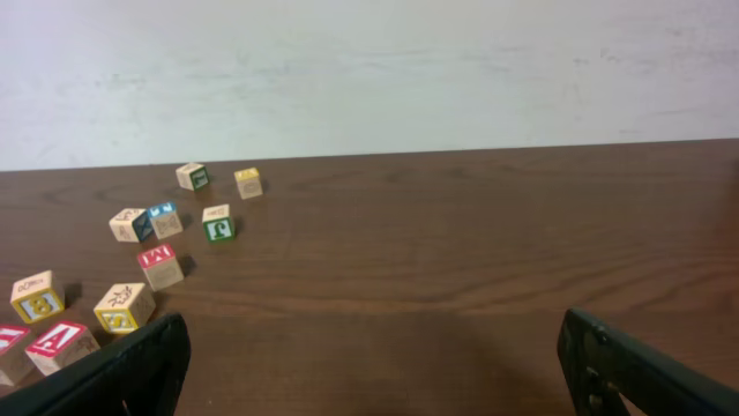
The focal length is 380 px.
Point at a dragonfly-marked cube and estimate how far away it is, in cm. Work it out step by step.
Location: (37, 298)
Edges: (30, 276), (44, 316)
Size in pixels = sqrt((44 - 30)^2 + (316 - 276)^2) = 42 px
Real size ≈ 3.9 cm
Depth = focal length * real size / size in pixels = 380 * 3.9 / 42 = 35.3 cm
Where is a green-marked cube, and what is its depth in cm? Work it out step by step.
Location: (216, 214)
Edges: (214, 207), (222, 239)
Size in pixels = sqrt((222 - 214)^2 + (239 - 207)^2) = 33 px
Real size ≈ 3.8 cm
Depth = focal length * real size / size in pixels = 380 * 3.8 / 33 = 43.8 cm
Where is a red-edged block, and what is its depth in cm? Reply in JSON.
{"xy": [67, 342], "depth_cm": 27.8}
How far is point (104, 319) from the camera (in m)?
0.313
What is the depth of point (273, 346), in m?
0.298
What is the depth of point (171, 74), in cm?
56.4
